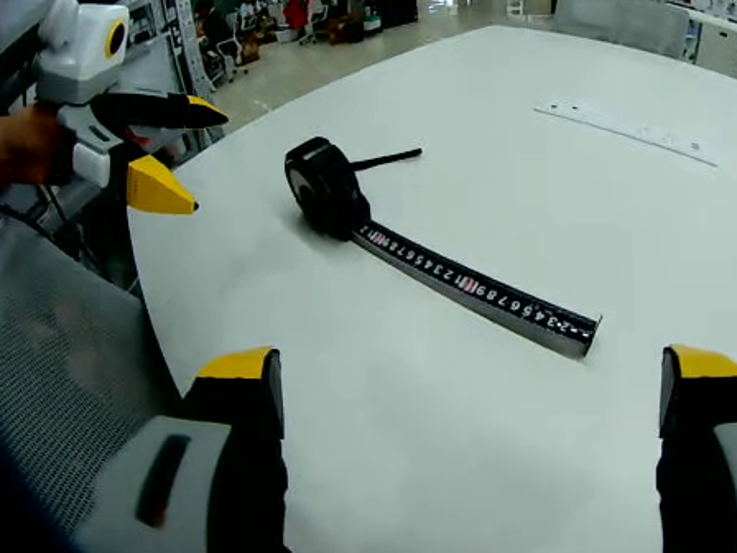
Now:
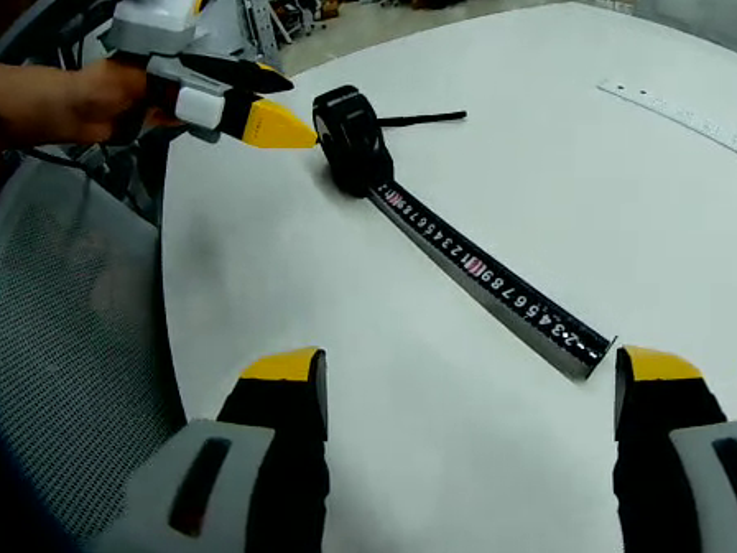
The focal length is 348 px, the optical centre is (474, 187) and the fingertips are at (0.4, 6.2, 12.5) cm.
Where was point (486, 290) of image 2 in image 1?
[483, 302]
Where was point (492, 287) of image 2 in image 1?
[488, 298]
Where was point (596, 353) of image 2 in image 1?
[587, 332]
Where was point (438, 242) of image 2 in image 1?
[430, 270]
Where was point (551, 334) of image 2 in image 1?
[548, 326]
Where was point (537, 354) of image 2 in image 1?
[536, 344]
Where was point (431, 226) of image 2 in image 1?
[420, 257]
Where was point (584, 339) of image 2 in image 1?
[576, 324]
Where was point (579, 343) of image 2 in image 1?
[572, 328]
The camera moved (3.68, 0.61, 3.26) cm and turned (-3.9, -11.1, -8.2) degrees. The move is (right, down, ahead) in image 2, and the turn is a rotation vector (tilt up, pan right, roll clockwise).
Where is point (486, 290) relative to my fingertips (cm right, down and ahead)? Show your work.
In image 1: (483, 302)
Lens distortion: small
With the camera's turn undone = (483, 302) rotated by (3.9, 11.1, 8.2) degrees = (536, 283)
Shift in x = 536 - 486 = 50 px
Pixels from centre = 536 - 474 = 62 px
Depth = (focal length · move right - pixels from centre · move ahead) / shift = (348 · 3.68 - 62 · 3.26) / 50 = (1280.64 - 202.12) / 50 = 1078.52 / 50 = 21.6 cm
Right of the camera ≈ 0.7 cm
Down from the camera ≈ 6.6 cm
Offset = (right, down, depth) - fingertips = (0.7, 6.6, 21.6) - (0.4, 6.2, 12.5) = (0.3, 0.4, 9.1) cm
Between the fingers? no
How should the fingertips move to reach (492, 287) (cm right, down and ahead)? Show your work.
In image 1: (488, 298)
Lens distortion: small
With the camera's turn undone = (488, 298) rotated by (3.9, 11.1, 8.2) degrees = (541, 280)
Shift in x = 541 - 492 = 49 px
Pixels from centre = 541 - 474 = 67 px
Depth = (focal length · move right - pixels from centre · move ahead) / shift = (348 · 3.68 - 67 · 3.26) / 49 = (1280.64 - 218.42) / 49 = 1062.22 / 49 = 21.7 cm
Right of the camera ≈ 1.1 cm
Down from the camera ≈ 6.4 cm
Offset = (right, down, depth) - fingertips = (1.1, 6.4, 21.7) - (0.4, 6.2, 12.5) = (0.7, 0.2, 9.2) cm
Between the fingers? no
